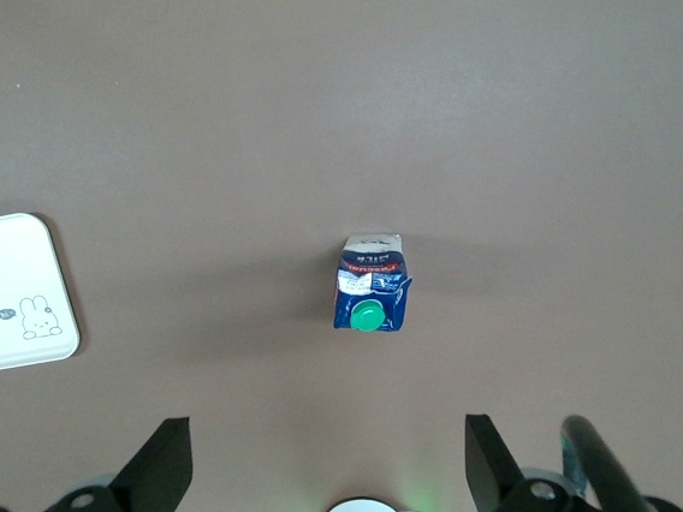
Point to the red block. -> not in this picture
